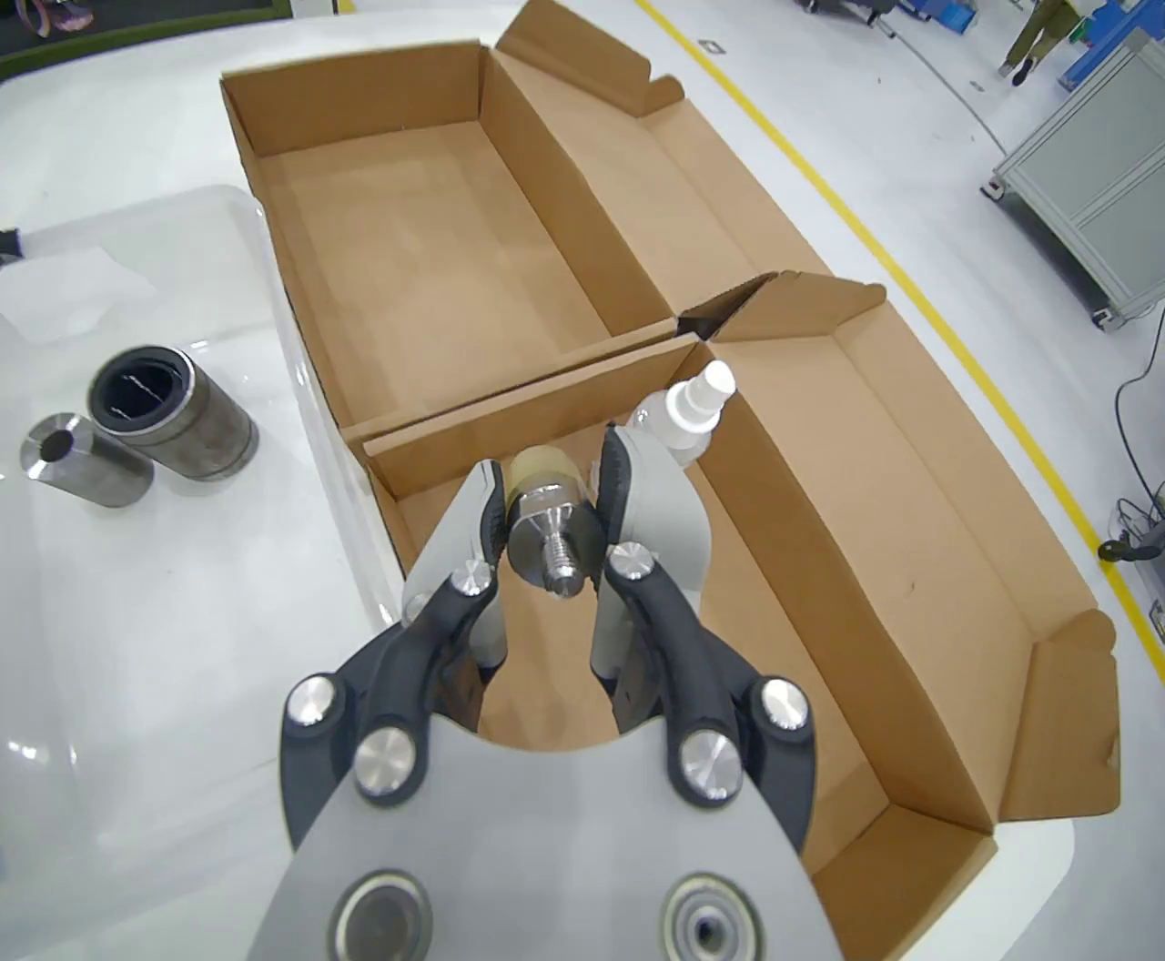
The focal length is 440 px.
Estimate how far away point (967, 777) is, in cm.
20.7
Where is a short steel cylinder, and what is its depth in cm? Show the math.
Pixel: (196, 441)
Edges: (149, 456), (202, 370)
Span in the image = sqrt((202 - 149)^2 + (456 - 370)^2) = 101 px
Real span: about 5.2 cm
Distance = focal length * real span / span in the image = 440 * 5.2 / 101 = 22.7 cm
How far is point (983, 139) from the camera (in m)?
2.38
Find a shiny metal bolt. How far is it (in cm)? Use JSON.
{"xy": [386, 755], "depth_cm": 5.6}
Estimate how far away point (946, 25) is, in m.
3.29
